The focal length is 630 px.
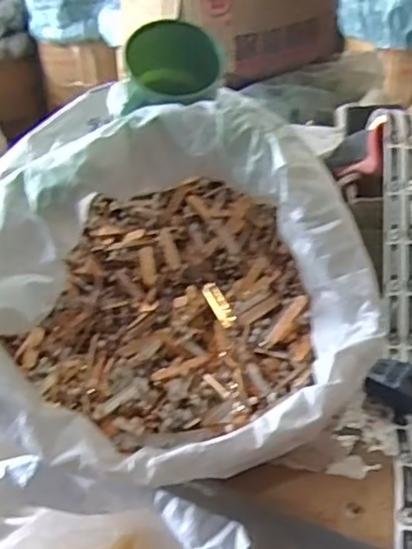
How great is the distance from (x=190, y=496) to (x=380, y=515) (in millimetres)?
175

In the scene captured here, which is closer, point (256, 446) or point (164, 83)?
point (256, 446)

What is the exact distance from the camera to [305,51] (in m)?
2.044

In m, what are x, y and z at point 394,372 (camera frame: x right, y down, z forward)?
(0.180, 0.094, 0.595)

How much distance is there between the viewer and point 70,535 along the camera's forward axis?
29.39 inches

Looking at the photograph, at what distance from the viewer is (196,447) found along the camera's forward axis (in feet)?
1.584

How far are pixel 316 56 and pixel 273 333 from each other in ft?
5.590

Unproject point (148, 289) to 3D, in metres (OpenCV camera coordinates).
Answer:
(-0.060, 0.016, 0.655)

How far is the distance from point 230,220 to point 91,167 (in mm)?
190

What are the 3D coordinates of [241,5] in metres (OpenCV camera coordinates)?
(0.097, -0.741, 1.801)

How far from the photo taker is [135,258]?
0.679m

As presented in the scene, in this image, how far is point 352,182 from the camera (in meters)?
0.773

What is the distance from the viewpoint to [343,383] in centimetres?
51.1

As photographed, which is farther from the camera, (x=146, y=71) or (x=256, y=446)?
(x=146, y=71)

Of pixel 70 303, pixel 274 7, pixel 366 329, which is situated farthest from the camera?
pixel 274 7

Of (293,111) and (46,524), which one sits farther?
(293,111)

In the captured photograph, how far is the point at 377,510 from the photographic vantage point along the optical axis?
1.544ft

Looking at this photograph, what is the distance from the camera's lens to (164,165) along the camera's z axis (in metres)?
0.607

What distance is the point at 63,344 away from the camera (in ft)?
2.054

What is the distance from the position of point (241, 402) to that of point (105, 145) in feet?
0.847

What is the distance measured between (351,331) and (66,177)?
11.15 inches

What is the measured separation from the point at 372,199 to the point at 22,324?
1.352 ft

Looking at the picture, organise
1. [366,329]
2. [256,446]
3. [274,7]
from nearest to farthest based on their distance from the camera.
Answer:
[256,446]
[366,329]
[274,7]
